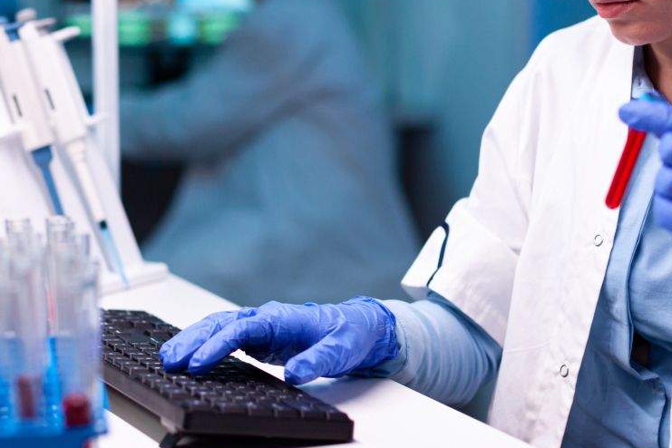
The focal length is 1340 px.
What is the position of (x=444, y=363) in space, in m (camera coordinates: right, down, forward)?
(0.12, 0.15, 1.43)

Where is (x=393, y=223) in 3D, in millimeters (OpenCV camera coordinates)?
(166, -2, 3895)

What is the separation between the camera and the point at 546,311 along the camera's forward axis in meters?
1.45

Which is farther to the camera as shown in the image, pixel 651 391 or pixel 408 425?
pixel 651 391

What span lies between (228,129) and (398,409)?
2.68 m

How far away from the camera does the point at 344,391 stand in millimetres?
1256

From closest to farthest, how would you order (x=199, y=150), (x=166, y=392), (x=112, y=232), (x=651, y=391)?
(x=166, y=392), (x=651, y=391), (x=112, y=232), (x=199, y=150)

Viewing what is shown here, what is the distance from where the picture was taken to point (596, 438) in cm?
143

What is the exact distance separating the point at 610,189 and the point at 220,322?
1.36 ft

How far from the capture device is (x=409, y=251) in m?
3.92

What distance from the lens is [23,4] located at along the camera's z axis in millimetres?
4434

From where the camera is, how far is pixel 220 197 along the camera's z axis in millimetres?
3937

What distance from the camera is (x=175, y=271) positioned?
142 inches

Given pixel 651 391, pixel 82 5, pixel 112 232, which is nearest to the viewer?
pixel 651 391

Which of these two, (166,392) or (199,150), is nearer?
(166,392)

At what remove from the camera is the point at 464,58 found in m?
4.11

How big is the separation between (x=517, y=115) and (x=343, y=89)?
2.23 meters

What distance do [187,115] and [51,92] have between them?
2.23 meters

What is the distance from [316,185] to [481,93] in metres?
0.62

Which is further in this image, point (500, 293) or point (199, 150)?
point (199, 150)

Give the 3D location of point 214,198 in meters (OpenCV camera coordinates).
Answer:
(-0.36, -0.08, 3.94)

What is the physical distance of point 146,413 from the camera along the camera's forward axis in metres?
1.17

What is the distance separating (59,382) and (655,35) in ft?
2.34
